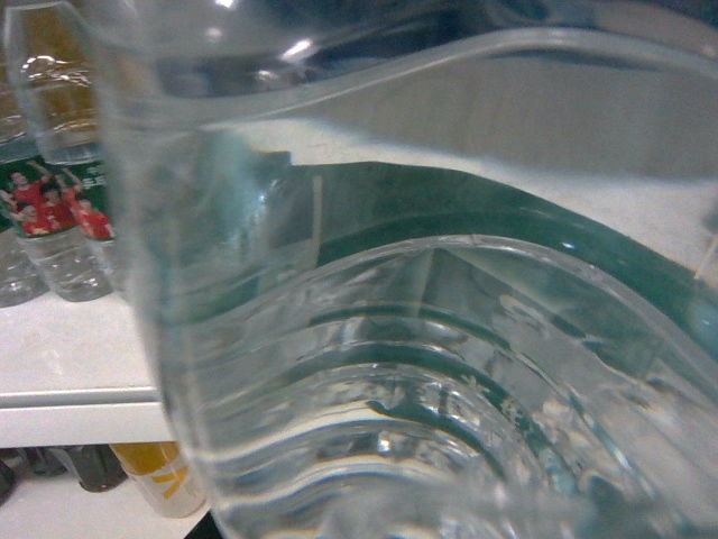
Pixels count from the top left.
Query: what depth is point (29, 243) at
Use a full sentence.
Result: Measured from the camera, point (29, 243) is 331 mm away.
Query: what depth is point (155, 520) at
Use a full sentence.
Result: Measured from the camera, point (155, 520) is 510 mm away.
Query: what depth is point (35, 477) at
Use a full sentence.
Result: Measured from the camera, point (35, 477) is 571 mm away.
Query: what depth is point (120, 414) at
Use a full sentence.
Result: Measured from the camera, point (120, 414) is 279 mm away.
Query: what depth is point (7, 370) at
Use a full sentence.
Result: Measured from the camera, point (7, 370) is 311 mm away.
